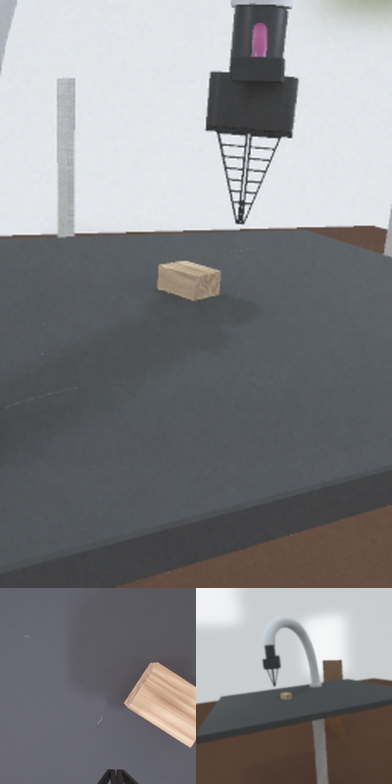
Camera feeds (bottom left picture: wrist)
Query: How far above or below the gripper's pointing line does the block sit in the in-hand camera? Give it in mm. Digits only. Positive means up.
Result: 35
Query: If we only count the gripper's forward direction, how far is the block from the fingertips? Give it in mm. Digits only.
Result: 51
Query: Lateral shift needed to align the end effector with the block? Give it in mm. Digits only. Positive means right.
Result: 47
